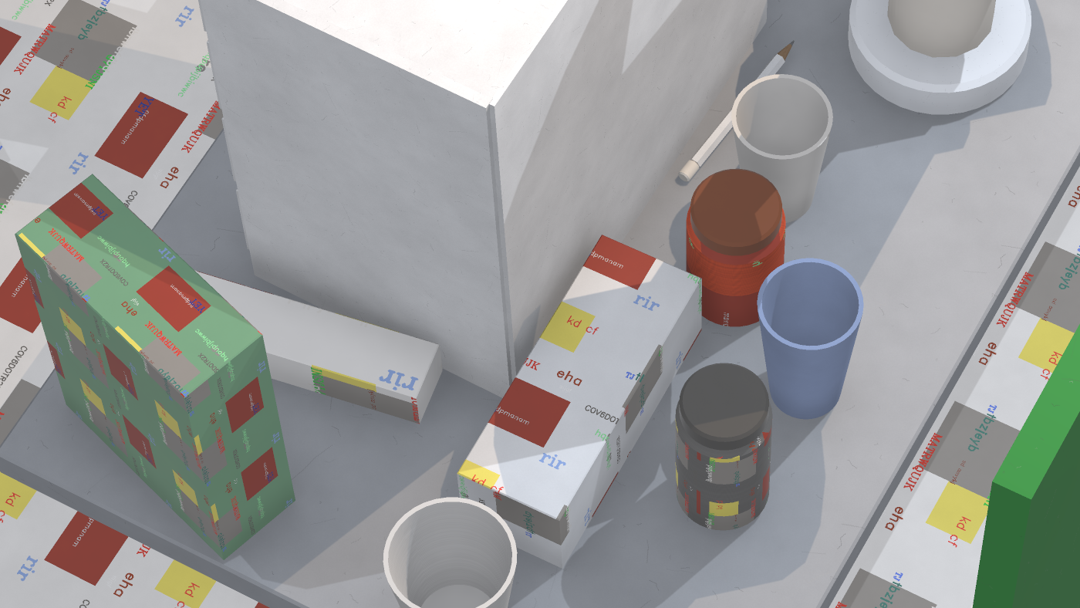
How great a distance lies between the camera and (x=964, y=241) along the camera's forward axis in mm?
2480

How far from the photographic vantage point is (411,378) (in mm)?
2399

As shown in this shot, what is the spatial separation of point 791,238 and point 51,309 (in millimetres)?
508

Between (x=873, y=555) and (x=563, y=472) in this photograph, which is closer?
(x=563, y=472)

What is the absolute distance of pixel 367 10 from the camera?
2163 millimetres

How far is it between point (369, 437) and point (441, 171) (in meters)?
0.267

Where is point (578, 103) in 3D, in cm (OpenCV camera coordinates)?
(2.3, -12.2, 226.7)

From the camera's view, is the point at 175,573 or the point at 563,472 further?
the point at 175,573

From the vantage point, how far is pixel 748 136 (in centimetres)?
246.7

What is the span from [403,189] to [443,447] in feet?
0.731

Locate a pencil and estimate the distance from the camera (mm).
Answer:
(727, 122), 2523 mm

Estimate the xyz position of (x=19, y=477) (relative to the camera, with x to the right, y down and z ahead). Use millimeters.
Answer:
(-341, 114, 2437)

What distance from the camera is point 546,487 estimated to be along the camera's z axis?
2.320m

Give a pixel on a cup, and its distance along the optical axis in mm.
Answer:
(784, 136), 2483 mm

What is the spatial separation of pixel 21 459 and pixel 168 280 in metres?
0.251

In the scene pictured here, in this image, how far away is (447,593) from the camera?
235.8 cm

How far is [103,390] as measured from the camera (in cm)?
233.4

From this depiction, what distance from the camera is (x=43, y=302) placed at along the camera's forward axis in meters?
2.306
